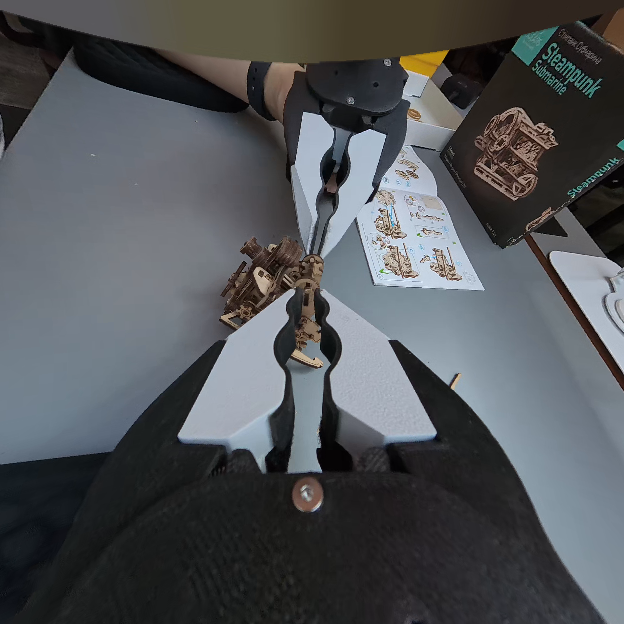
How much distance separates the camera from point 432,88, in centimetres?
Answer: 49.5 centimetres
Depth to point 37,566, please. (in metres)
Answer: 0.105 metres
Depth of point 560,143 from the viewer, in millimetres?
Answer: 276 millimetres
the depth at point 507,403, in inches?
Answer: 9.1 inches
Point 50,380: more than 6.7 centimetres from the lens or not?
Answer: yes
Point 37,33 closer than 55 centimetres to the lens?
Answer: no
